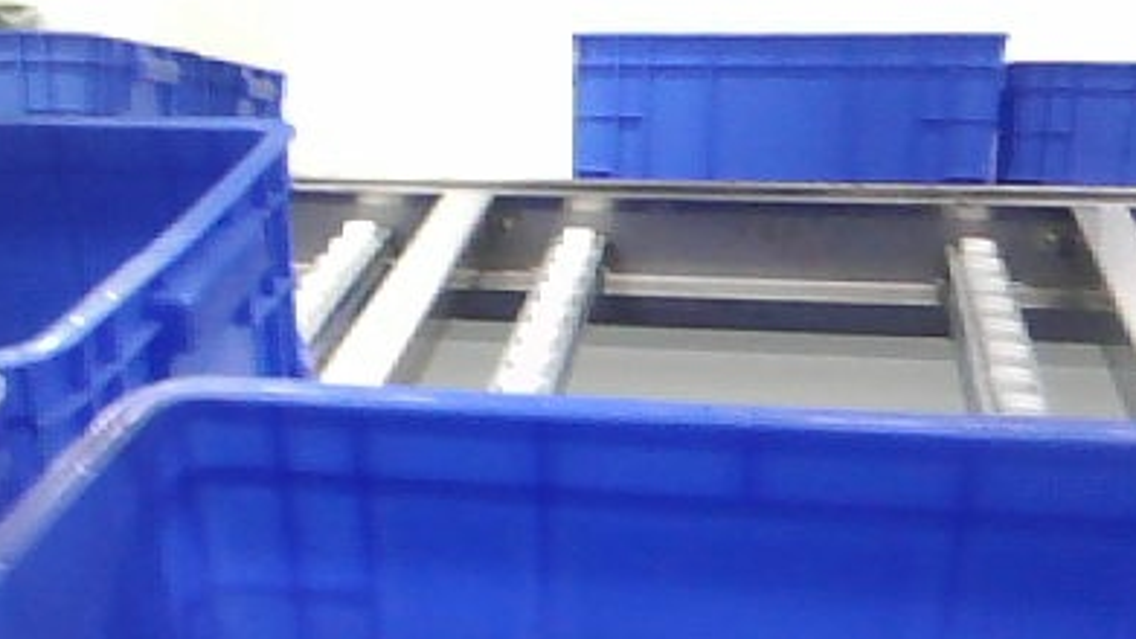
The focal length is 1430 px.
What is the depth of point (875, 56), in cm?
143.5
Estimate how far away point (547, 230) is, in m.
1.153
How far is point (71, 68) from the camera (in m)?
1.578
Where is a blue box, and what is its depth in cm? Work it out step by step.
Position in the image: (672, 106)
Edges: (576, 108), (997, 108)
Span in the image = 997 - 576 = 421 px
Actual span ≈ 42.2 cm
Distance from the camera = focal length · actual span / span in the image = 1430 · 42.2 / 421 = 143.3 cm
